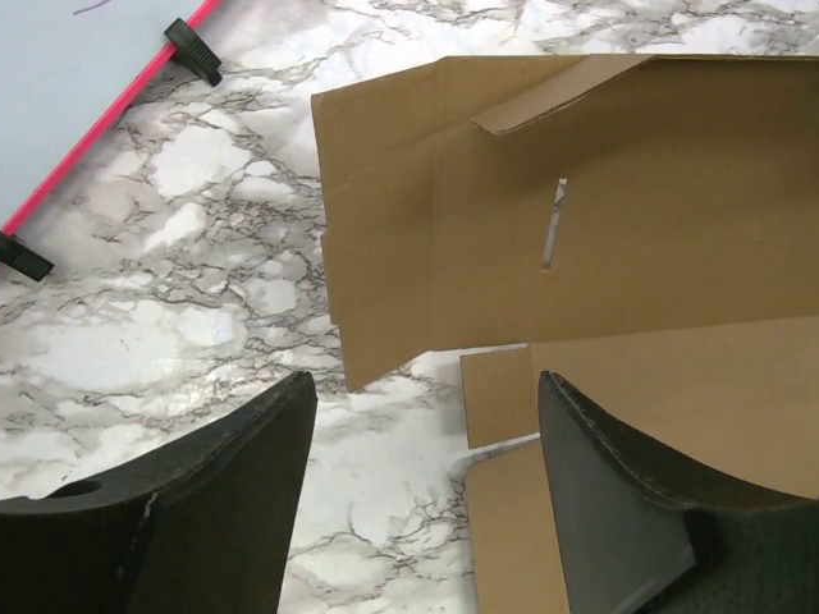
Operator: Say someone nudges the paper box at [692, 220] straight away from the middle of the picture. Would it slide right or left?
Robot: right
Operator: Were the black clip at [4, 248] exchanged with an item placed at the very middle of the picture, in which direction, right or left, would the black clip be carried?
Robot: right
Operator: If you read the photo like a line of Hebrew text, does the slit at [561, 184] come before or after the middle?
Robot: before
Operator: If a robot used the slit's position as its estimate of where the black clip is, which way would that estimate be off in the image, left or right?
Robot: right
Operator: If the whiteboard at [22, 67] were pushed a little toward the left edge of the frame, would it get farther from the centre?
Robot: yes
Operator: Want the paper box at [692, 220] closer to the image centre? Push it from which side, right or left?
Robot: right
